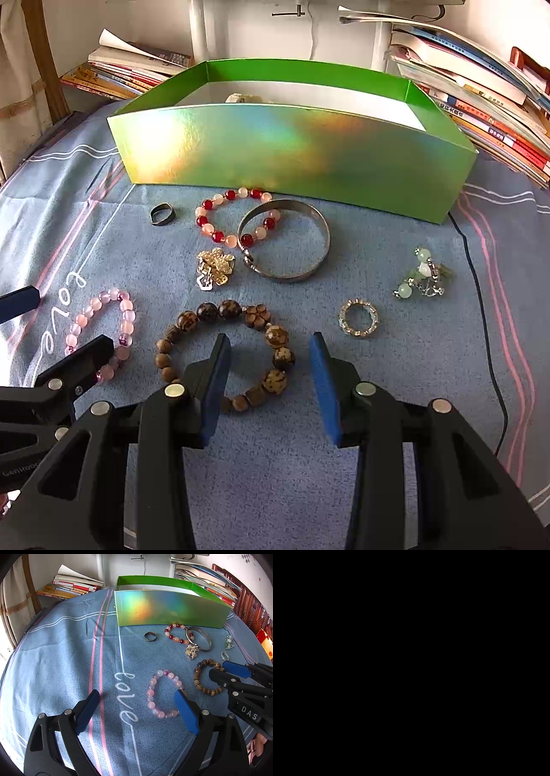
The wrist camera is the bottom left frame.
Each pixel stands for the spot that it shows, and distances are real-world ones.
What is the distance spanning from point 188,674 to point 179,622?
4.61 inches

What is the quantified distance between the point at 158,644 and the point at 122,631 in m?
0.072

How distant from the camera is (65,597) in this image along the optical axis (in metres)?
0.318

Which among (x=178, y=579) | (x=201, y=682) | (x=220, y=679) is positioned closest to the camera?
(x=220, y=679)

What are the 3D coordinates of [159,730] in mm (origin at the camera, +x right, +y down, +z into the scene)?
(25, 73, 94)

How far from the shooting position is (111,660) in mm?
149

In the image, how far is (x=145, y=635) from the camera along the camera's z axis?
0.181 metres

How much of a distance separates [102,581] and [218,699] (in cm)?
57.7

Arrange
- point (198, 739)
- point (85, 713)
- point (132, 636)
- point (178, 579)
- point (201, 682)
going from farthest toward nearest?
point (178, 579)
point (132, 636)
point (201, 682)
point (85, 713)
point (198, 739)

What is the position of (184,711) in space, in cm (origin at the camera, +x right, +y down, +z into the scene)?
(4.3, 4.4, 7.9)

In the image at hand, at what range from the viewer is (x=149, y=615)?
17.9cm

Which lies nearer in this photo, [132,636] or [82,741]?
[82,741]

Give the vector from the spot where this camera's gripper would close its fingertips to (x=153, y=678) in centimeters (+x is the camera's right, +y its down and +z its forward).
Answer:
(2.2, -1.4, 0.2)

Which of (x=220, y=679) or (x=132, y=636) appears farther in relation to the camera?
(x=132, y=636)

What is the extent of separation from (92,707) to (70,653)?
0.369 feet

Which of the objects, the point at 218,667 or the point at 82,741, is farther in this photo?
the point at 218,667

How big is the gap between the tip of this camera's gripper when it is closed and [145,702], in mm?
23

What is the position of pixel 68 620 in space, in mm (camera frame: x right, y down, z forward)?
(-178, -111, 215)

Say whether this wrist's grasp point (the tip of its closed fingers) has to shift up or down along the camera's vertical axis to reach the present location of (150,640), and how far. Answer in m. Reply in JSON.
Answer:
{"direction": "up", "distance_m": 0.071}

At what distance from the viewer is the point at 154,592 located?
0.140 meters

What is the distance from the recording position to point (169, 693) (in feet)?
0.396

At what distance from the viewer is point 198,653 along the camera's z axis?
0.158 m

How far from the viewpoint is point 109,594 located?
0.313 meters

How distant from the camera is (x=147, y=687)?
126mm

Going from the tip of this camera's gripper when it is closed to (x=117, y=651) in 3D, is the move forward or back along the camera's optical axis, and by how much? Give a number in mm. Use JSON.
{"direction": "forward", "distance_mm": 28}

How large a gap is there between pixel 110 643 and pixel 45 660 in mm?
139

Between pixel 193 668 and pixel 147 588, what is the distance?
30.4cm
